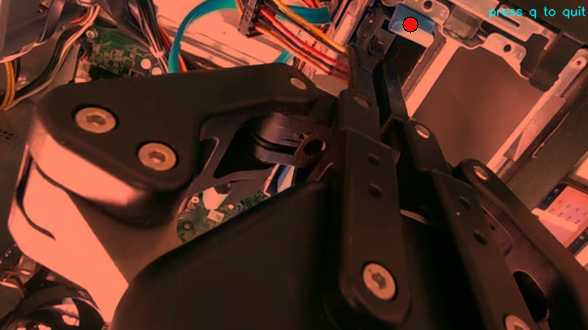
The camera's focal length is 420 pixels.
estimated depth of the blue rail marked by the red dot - 15 cm.
